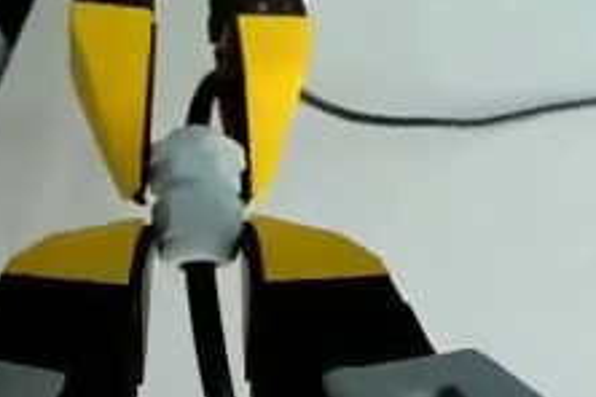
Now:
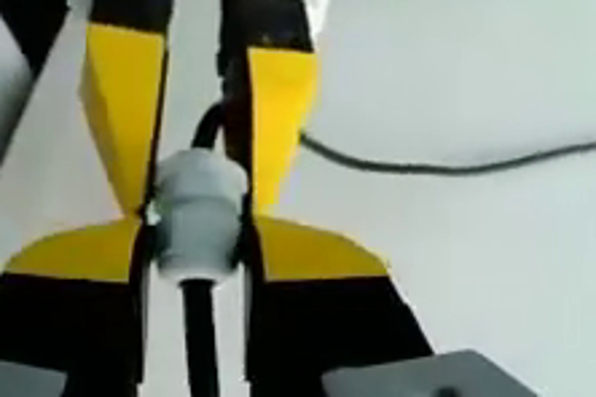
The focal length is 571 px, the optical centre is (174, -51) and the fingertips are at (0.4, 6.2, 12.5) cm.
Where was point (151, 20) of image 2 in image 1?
out of view
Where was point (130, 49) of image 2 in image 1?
[117, 25]
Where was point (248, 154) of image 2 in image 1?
[244, 130]
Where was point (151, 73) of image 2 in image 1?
[140, 50]
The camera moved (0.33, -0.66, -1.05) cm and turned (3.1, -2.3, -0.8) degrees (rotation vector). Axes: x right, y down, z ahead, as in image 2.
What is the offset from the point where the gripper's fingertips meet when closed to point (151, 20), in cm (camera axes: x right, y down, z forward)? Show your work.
Match in image 1: out of view, so can't triangulate
Depth ≈ 16.1 cm
Right of the camera = (x - centre x) · depth / focal length = (151 - 174) · 16.1 / 571 = -0.6 cm
Down from the camera = (y - centre y) · depth / focal length = (20 - (-51)) · 16.1 / 571 = 2.0 cm
Offset = (right, down, depth) - fingertips = (-0.6, 2.0, 16.1) - (0.4, 6.2, 12.5) = (-1.0, -4.2, 3.6) cm
If I closed now, would that point be between the fingertips? no
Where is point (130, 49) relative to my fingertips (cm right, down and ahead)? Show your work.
Match in image 1: (117, 25)
Lens distortion: small
With the camera's turn undone = (117, 25) rotated by (-3.1, 2.3, 0.8) degrees = (138, 56)
Disparity in x = 138 - 130 = 8 px, too small to triangulate
Depth ≈ 15.4 cm
Right of the camera = (x - centre x) · depth / focal length = (130 - 174) · 15.4 / 571 = -1.2 cm
Down from the camera = (y - centre y) · depth / focal length = (49 - (-51)) · 15.4 / 571 = 2.7 cm
Offset = (right, down, depth) - fingertips = (-1.2, 2.7, 15.4) - (0.4, 6.2, 12.5) = (-1.6, -3.5, 2.9) cm
If I closed now, would that point be between the fingertips? no
